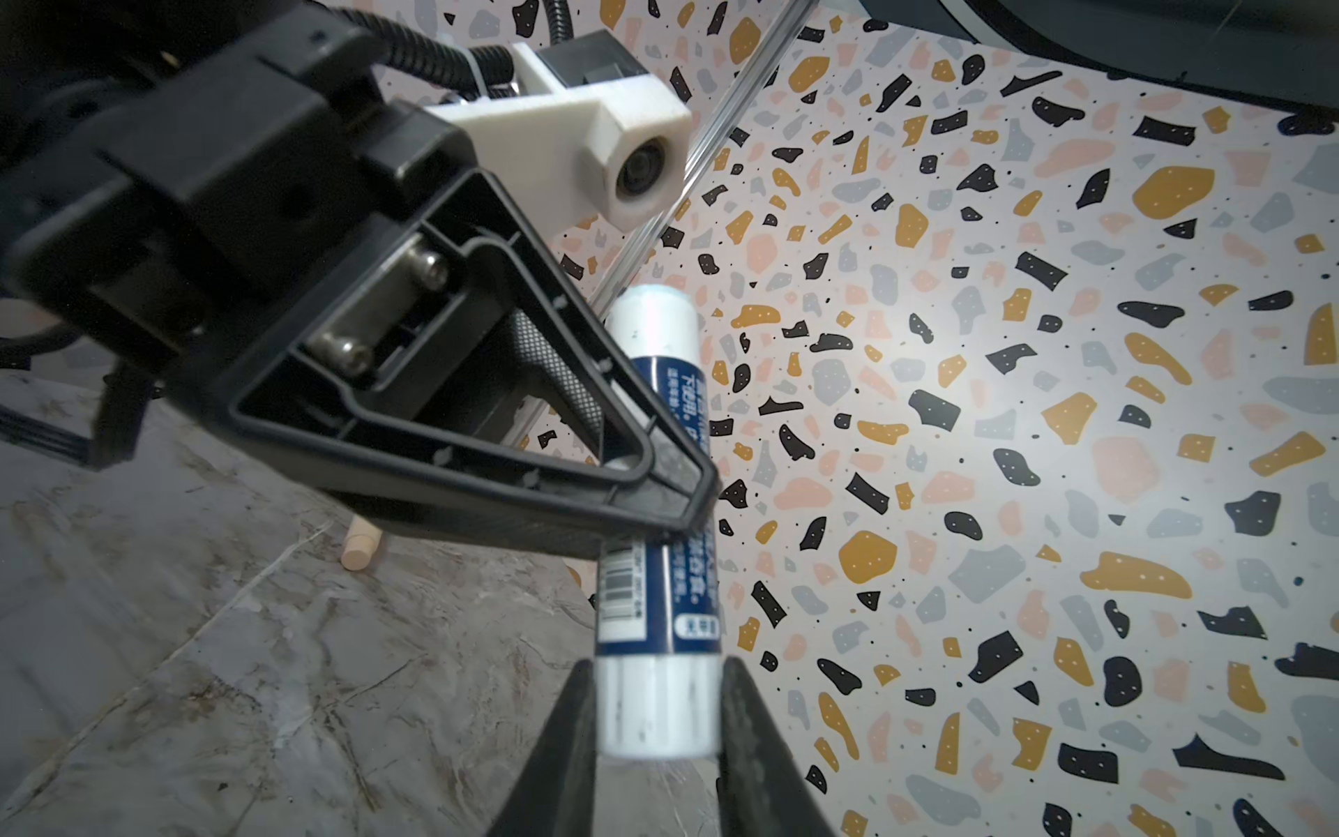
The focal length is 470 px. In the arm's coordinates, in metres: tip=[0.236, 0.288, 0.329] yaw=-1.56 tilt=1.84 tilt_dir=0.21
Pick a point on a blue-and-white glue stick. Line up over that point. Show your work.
Blue-and-white glue stick: at (657, 623)
Spot straight below the gripper: (653, 682)
Offset right in the image ≈ -0.009 m
Offset up in the image ≈ -0.008 m, after correcting for the viewing angle (in raw pixels, the point is above the landing spot)
Image right, in the arm's axes = (cos(yaw), sin(yaw)) = (cos(-1.56), sin(-1.56)) = (0.011, -1.000)
Image up, in the arm's axes = (-sin(yaw), cos(yaw)) = (1.000, 0.011)
Move = offset right × image right + offset up × image up = -0.009 × (0.011, -1.000) + (-0.008) × (1.000, 0.011) = (-0.008, 0.009) m
Target = tip + move = (0.236, 0.288) + (-0.008, 0.009) = (0.228, 0.297) m
Distance to move = √((-0.008)² + 0.009²) = 0.012 m
Lined up before the move (within 0.02 m)? 0.012 < 0.02, so yes
